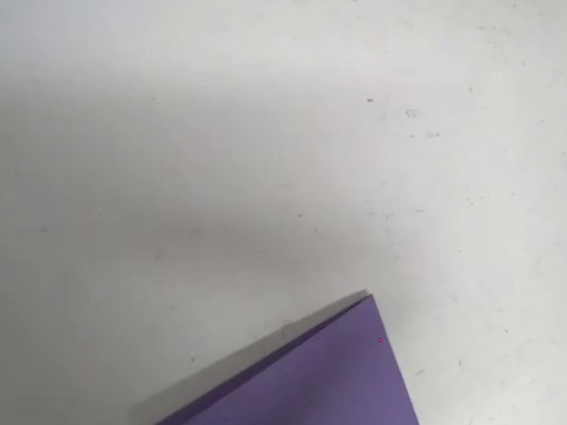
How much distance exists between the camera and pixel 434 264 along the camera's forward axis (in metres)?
0.148

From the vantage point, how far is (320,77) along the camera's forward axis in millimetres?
139

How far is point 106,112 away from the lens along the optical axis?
115 millimetres

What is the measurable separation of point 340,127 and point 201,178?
0.040m

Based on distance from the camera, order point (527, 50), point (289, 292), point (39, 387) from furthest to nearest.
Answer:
point (527, 50) > point (289, 292) > point (39, 387)

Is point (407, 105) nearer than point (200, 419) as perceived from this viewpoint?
No

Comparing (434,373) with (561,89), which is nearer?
(434,373)

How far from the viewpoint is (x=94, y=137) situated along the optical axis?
113 millimetres

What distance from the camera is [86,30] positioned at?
116 millimetres

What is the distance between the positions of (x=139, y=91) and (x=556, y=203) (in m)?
0.143

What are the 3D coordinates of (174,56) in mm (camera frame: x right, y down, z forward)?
(-23, -32, 123)

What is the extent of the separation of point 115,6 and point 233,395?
0.265 ft

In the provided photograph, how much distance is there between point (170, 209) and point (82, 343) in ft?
0.096

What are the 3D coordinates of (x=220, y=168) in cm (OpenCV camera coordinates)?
(-1.3, -0.9, 12.4)

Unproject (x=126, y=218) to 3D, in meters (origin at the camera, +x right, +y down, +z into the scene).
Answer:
(-0.030, 0.001, 0.114)

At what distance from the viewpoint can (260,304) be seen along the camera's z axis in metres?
0.123

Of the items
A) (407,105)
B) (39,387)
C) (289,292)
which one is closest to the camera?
(39,387)

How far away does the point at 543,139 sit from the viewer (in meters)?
0.178

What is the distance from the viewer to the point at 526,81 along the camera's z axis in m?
0.178

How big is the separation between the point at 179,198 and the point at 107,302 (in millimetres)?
24

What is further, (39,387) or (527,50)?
(527,50)

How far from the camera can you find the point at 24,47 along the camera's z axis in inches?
4.35

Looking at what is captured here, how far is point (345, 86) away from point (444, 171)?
4.0cm
